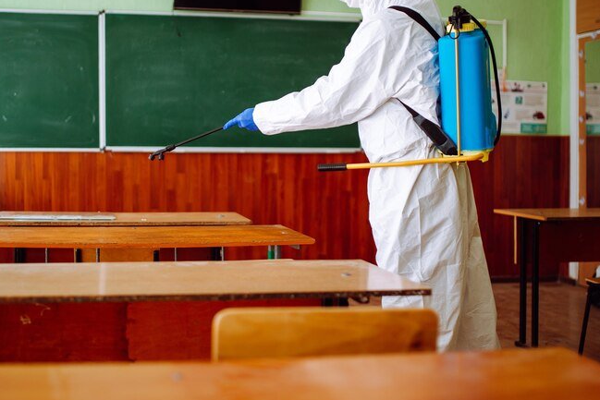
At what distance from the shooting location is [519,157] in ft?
18.0

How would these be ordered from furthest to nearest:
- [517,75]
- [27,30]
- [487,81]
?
[517,75] > [27,30] > [487,81]

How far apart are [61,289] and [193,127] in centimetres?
332

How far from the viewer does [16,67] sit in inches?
174

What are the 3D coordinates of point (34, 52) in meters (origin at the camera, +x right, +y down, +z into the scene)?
(-1.75, -0.98, 4.43)

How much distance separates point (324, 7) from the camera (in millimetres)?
4953

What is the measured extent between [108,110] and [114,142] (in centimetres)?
22

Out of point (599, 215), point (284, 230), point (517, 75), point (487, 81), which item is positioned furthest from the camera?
point (517, 75)

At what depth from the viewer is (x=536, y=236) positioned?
11.7 ft

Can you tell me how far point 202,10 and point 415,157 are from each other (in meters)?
2.73

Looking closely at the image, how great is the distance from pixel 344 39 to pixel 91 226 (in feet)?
9.04

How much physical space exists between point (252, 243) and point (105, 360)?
771 millimetres

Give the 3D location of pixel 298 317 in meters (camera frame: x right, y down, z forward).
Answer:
(0.00, 0.20, 1.17)

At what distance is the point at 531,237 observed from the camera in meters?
3.93

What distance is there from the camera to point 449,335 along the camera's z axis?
2.41m

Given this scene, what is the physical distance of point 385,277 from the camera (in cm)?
179

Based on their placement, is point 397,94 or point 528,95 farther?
point 528,95

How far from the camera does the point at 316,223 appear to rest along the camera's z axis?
5044 millimetres

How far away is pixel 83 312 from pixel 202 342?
0.34 metres

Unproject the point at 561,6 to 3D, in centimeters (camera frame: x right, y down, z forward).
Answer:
(203, -151, 549)

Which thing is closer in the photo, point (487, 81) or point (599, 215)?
point (487, 81)

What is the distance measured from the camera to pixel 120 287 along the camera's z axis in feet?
5.11
